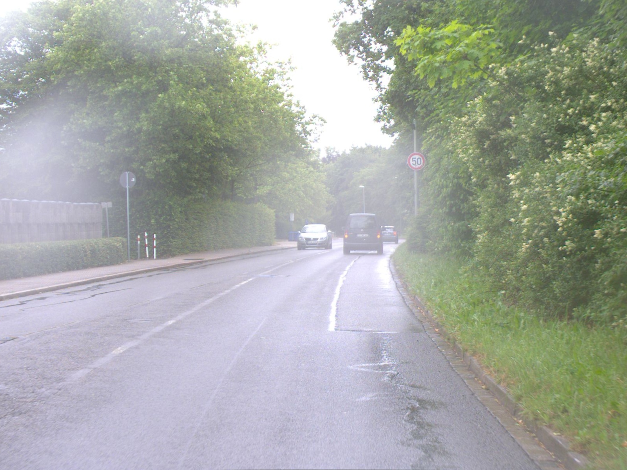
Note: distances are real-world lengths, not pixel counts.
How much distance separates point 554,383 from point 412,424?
113 cm

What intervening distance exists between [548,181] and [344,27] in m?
19.5

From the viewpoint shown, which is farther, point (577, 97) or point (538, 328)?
point (577, 97)

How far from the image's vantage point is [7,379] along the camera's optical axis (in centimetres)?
1197

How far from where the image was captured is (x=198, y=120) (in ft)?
178

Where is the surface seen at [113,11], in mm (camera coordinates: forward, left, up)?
(53391, 7960, 8846)

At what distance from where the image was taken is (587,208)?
13.1 m

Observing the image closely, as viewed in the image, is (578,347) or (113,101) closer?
(578,347)

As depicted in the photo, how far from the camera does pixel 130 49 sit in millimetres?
55619

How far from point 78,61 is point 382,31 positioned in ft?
80.1

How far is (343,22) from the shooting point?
3297cm

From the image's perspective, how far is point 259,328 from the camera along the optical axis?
17801mm

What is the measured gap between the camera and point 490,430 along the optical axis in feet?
30.9

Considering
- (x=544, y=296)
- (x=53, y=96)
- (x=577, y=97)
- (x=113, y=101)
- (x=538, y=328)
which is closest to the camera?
(x=538, y=328)

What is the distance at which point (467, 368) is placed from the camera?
13.3 m

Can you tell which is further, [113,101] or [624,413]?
[113,101]

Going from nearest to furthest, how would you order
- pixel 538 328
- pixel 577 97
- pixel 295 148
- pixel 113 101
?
pixel 538 328 → pixel 577 97 → pixel 113 101 → pixel 295 148

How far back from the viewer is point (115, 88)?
56.1 metres

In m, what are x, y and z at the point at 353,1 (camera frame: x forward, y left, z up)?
(32.66, -0.98, 5.65)

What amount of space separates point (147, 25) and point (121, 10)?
1178mm

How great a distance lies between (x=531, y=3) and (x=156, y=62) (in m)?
33.3

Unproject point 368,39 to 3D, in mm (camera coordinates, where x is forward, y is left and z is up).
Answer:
(32478, -1331, 4697)

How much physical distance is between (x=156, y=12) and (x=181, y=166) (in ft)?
20.4
